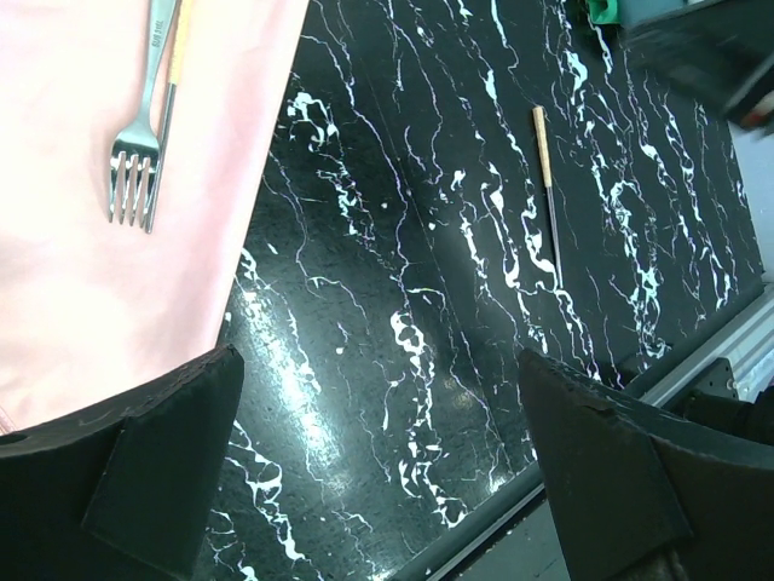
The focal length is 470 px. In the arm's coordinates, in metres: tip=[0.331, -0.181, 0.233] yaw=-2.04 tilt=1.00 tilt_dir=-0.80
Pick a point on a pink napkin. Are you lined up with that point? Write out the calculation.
Pink napkin: pixel (109, 305)
Where the gripper would land if lowered vertically: (246, 333)
Error right in the picture ~ -0.089 m
Error up in the picture ~ 0.018 m
Picture right, in the arm's axes = (cos(yaw), sin(yaw)) = (cos(-2.04), sin(-2.04)) = (-0.452, -0.892)
Picture up, in the arm's axes = (-sin(yaw), cos(yaw)) = (0.892, -0.452)
Move = error right * picture right + error up * picture up = -0.089 * (-0.452, -0.892) + 0.018 * (0.892, -0.452) = (0.056, 0.071) m
Goal = tip + move = (0.331, -0.181) + (0.056, 0.071) = (0.387, -0.110) m
Distance to move = sqrt(0.056**2 + 0.071**2) = 0.090 m
Lined up (within 0.02 m)? 0.090 >= 0.02, so no
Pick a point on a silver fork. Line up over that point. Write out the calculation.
Silver fork: pixel (136, 145)
Where the gripper would land if lowered vertically: (246, 333)
Error right in the picture ~ -0.077 m
Error up in the picture ~ 0.121 m
Picture right, in the arm's axes = (cos(yaw), sin(yaw)) = (cos(-2.04), sin(-2.04)) = (-0.452, -0.892)
Picture up, in the arm's axes = (-sin(yaw), cos(yaw)) = (0.892, -0.452)
Move = error right * picture right + error up * picture up = -0.077 * (-0.452, -0.892) + 0.121 * (0.892, -0.452) = (0.143, 0.014) m
Goal = tip + move = (0.331, -0.181) + (0.143, 0.014) = (0.474, -0.167) m
Distance to move = sqrt(0.143**2 + 0.014**2) = 0.144 m
Lined up before moving (within 0.02 m)? 0.144 >= 0.02, so no
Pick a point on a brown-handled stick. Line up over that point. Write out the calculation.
Brown-handled stick: pixel (538, 111)
Where the gripper would land if lowered vertically: (246, 333)
Error right in the picture ~ 0.277 m
Error up in the picture ~ 0.222 m
Picture right, in the arm's axes = (cos(yaw), sin(yaw)) = (cos(-2.04), sin(-2.04)) = (-0.452, -0.892)
Picture up, in the arm's axes = (-sin(yaw), cos(yaw)) = (0.892, -0.452)
Move = error right * picture right + error up * picture up = 0.277 * (-0.452, -0.892) + 0.222 * (0.892, -0.452) = (0.073, -0.347) m
Goal = tip + move = (0.331, -0.181) + (0.073, -0.347) = (0.404, -0.528) m
Distance to move = sqrt(0.073**2 + (-0.347)**2) = 0.355 m
Lined up before moving (within 0.02 m)? 0.355 >= 0.02, so no
